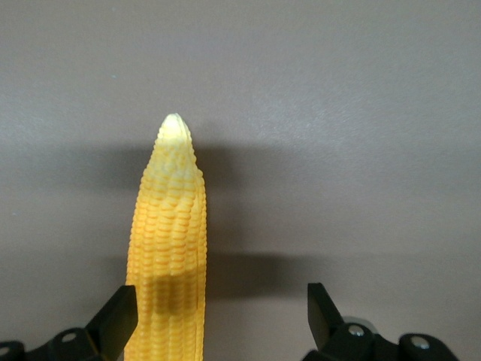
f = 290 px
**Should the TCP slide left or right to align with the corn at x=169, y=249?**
Going by the photo, left.

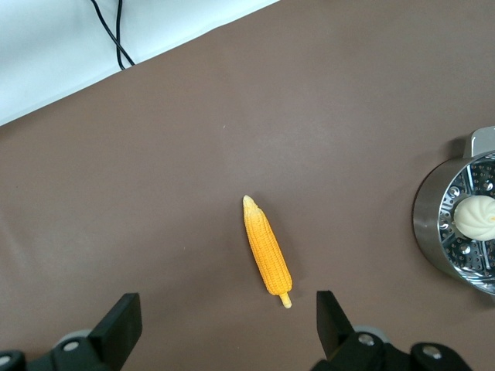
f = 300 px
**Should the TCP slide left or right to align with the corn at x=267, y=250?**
Going by the photo, right.

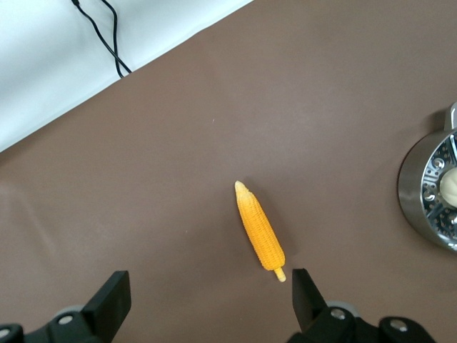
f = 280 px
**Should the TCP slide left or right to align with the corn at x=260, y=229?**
Going by the photo, right.

